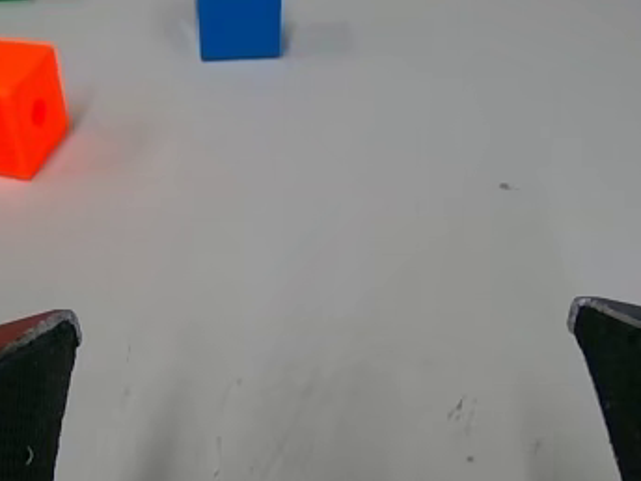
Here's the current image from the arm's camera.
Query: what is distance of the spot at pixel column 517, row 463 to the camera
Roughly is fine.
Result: Approx. 6 inches.
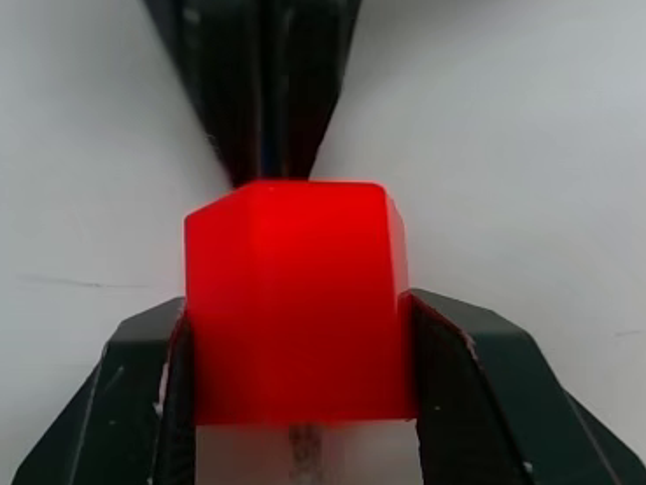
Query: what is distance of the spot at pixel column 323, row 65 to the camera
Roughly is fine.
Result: Approx. 4 inches.
